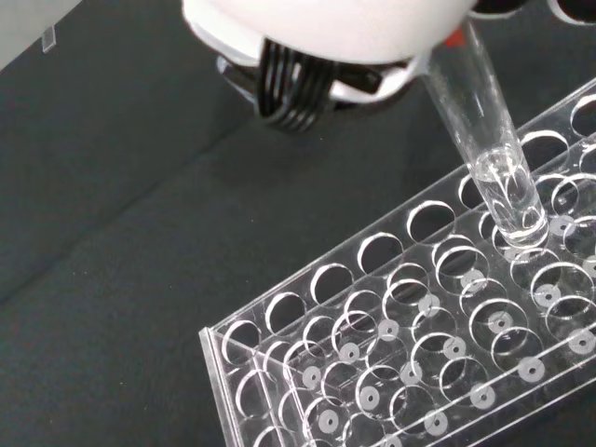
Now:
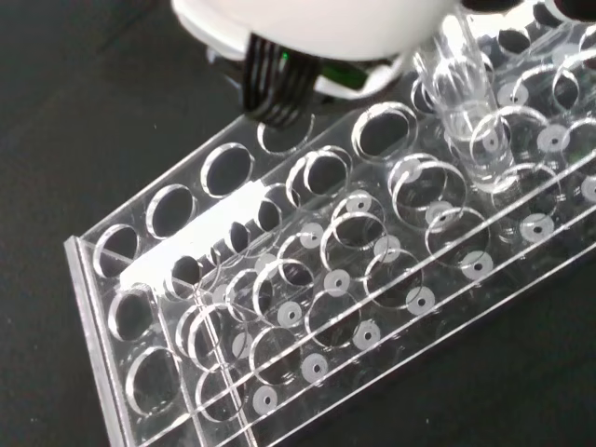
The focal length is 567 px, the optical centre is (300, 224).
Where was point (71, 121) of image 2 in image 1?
[178, 210]
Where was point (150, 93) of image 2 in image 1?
[247, 192]
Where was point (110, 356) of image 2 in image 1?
[237, 429]
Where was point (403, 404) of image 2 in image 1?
out of view
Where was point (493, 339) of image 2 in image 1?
[545, 433]
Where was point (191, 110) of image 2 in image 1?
[283, 210]
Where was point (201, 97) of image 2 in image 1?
[292, 199]
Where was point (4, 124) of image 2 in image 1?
[118, 207]
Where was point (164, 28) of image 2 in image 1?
[260, 137]
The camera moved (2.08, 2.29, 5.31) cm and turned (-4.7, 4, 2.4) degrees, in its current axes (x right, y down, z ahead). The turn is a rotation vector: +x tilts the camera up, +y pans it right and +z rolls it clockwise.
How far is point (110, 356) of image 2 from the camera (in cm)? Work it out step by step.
Match in image 1: (237, 429)
Lens distortion: small
Corrected for the turn = (237, 429) rotated by (4.7, -4, -2.4) degrees = (206, 383)
Shift in x = 206 − 110 = 96 px
Pixels from centre = 206 − 300 = -94 px
Depth = (focal length × move right − pixels from centre × move ahead) / shift = (567 × 2.08 − (-94) × 5.31) / 96 = (1179.36 − (-499.14)) / 96 = 1678.5 / 96 = 17.5 cm
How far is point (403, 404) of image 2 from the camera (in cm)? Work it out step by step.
Match in image 1: out of view, so can't triangulate
Depth ≈ 20.1 cm
